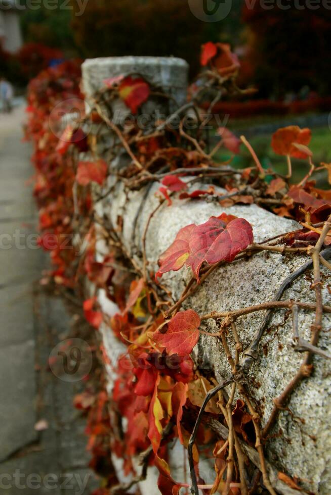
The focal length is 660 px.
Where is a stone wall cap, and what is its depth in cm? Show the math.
Pixel: (135, 61)
Edges: (82, 64), (185, 61)
Apparent span = sqrt((185 - 82)^2 + (64 - 61)^2) = 103 px
Actual span ≈ 23.0 cm
Depth = focal length * actual span / apparent span = 660 * 23.0 / 103 = 147.4 cm
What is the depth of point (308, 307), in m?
0.934
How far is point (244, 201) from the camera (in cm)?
116.2
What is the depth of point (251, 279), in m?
1.003
